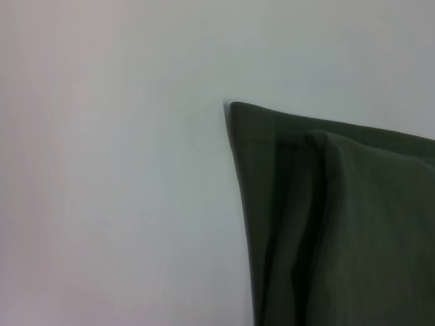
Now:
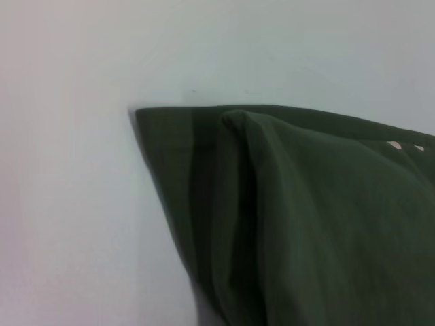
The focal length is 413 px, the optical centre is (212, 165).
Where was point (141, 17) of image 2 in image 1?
[231, 51]
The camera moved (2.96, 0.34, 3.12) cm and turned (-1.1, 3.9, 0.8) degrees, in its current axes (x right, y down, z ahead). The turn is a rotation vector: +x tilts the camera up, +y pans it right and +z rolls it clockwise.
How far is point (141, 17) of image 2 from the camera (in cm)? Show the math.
Same point in image 1: (231, 51)
Lens distortion: small
Corrected for the turn = (231, 51) rotated by (1.1, -3.9, -0.8) degrees = (201, 42)
Shift in x = 201 - 141 = 60 px
Pixels from centre = 201 - 212 = -11 px
Depth = (focal length * move right - pixels from centre * move ahead) / shift = (413 * 2.96 - (-11) * 3.12) / 60 = (1222.48 - (-34.32)) / 60 = 1256.8 / 60 = 20.9 cm
